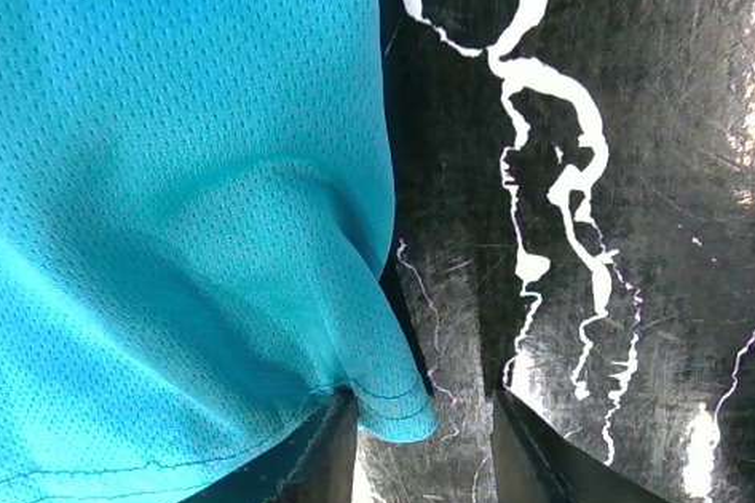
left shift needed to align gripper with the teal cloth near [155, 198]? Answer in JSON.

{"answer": true}

